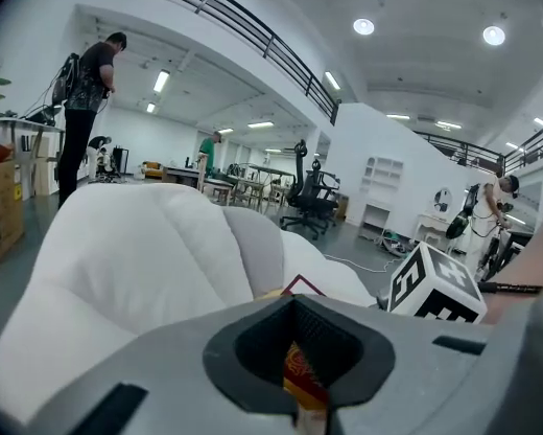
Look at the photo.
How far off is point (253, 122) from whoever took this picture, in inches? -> 203.4 inches
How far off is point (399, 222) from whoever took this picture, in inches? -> 128.1 inches
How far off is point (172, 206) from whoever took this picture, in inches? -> 13.0 inches
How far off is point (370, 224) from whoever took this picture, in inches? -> 151.4 inches
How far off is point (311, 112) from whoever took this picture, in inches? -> 141.7 inches
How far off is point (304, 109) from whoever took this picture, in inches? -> 133.6 inches
